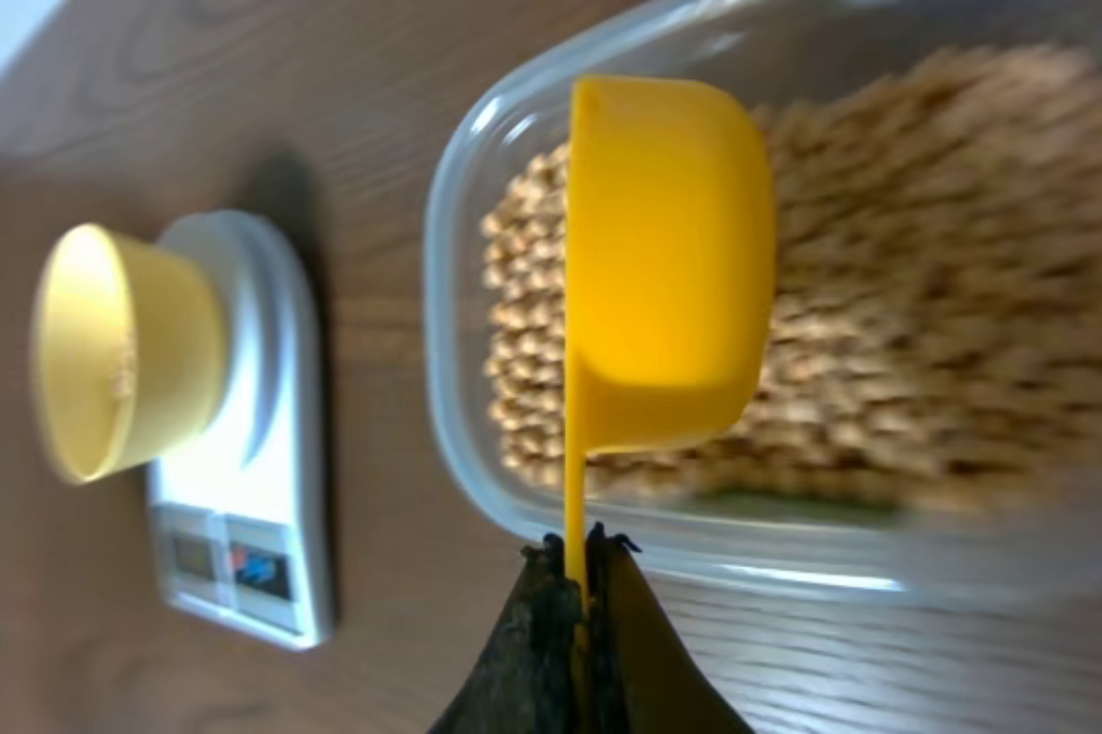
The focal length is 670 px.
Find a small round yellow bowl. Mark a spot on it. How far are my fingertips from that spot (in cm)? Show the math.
Where the fingertips would meet: pixel (557, 607), depth ≈ 9.5 cm
Small round yellow bowl: pixel (96, 315), depth ≈ 34.7 cm
Ahead = object depth - fingertip depth = 34.7 - 9.5 = 25.2 cm
Right of the fingertips ≈ -24.4 cm
Down from the fingertips ≈ -6.1 cm
Total distance = √(ahead² + right² + down²) = √(25.2² + (-24.4)² + (-6.1)²) = 35.6 cm
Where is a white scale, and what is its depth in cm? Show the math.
Position in the image: (235, 486)
Edges: (221, 212), (244, 631)
Apparent size = √((244 - 221)² + (631 - 212)²) = 420 px
True size ≈ 21.9 cm
Distance = focal length × true size / apparent size = 670 × 21.9 / 420 = 34.9 cm
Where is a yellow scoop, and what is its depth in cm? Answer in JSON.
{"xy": [672, 192], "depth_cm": 9.3}
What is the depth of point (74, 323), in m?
0.343
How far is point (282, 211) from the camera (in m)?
0.358
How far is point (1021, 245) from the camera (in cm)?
12.3
